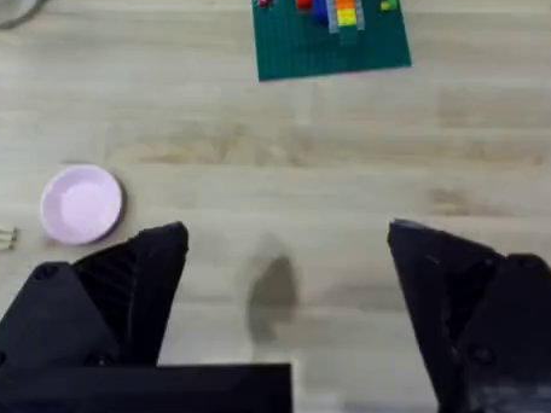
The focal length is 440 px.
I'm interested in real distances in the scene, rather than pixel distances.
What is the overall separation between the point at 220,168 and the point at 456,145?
9.23 inches

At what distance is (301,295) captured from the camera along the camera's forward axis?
1.336 feet

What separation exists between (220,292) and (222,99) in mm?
197

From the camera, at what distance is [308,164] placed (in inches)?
17.19

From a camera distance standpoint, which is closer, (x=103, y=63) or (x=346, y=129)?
(x=346, y=129)

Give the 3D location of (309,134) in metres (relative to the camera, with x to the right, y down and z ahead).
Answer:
(0.035, -0.073, 0.444)

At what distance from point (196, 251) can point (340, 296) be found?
0.463ft

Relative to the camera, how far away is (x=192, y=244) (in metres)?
0.425

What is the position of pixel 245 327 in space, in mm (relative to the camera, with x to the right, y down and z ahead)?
(-27, 110, 404)

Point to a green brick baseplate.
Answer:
(326, 36)

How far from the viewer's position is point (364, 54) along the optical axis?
18.12 inches

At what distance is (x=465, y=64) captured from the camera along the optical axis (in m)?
0.454

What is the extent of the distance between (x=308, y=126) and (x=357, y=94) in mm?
61

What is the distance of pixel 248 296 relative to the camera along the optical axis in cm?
41.0

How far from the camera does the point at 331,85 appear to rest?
1.498 feet

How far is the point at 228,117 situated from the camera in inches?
17.87

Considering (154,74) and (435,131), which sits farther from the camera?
(154,74)

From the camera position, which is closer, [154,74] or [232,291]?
[232,291]
